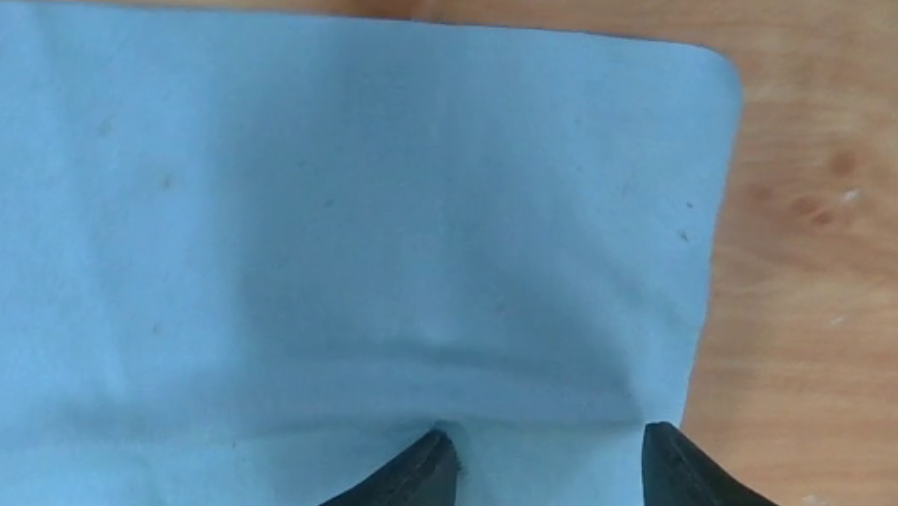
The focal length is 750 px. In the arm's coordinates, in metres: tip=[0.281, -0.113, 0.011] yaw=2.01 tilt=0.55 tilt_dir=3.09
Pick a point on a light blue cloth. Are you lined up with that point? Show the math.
Light blue cloth: at (272, 210)
Going straight down, the gripper lands at: (542, 428)
Offset right in the image ≈ -0.047 m
Offset up in the image ≈ 0.046 m
Image right, in the arm's axes = (cos(yaw), sin(yaw)) = (cos(2.01), sin(2.01)) = (-0.425, 0.905)
Image up, in the arm's axes = (-sin(yaw), cos(yaw)) = (-0.905, -0.425)
Move = offset right * image right + offset up * image up = -0.047 * (-0.425, 0.905) + 0.046 * (-0.905, -0.425) = (-0.022, -0.062) m
Goal = tip + move = (0.281, -0.113) + (-0.022, -0.062) = (0.259, -0.175) m
Length of the move = sqrt((-0.022)^2 + (-0.062)^2) = 0.066 m
Lined up (within 0.02 m)? 0.066 >= 0.02, so no
